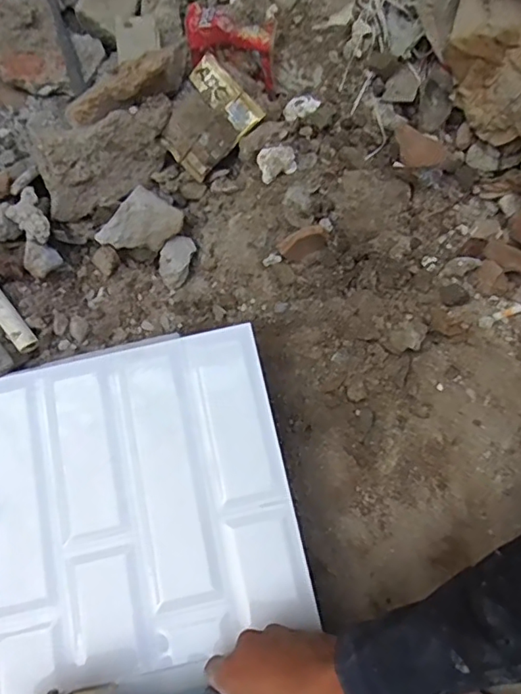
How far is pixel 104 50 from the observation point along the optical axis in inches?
26.08

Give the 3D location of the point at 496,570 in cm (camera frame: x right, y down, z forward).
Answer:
(15.8, 15.0, 35.4)

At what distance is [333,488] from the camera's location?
1.951 ft

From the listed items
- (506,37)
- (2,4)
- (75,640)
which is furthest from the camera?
(2,4)

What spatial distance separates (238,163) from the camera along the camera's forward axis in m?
0.61

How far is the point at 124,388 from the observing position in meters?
0.54

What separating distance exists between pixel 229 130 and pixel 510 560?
0.48 metres

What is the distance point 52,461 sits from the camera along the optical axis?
0.52 meters

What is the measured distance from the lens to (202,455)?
51.8 cm

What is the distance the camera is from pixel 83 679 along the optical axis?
1.541 ft

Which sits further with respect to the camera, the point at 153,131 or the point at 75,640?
the point at 153,131

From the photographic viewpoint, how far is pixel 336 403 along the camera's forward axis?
0.62 metres

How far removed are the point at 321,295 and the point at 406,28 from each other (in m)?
0.30

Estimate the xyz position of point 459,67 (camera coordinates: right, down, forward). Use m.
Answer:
(0.210, -0.296, 0.559)

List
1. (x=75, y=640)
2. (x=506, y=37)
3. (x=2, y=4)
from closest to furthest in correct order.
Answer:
(x=75, y=640), (x=506, y=37), (x=2, y=4)

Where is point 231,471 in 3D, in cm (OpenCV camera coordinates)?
(-2.8, 12.1, 51.2)

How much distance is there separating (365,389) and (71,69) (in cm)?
52.7

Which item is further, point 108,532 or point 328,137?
point 328,137

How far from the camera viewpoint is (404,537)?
0.57m

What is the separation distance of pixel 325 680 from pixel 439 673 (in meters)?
0.07

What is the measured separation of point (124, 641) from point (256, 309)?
368 millimetres

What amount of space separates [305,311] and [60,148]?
321mm

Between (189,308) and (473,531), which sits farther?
(189,308)
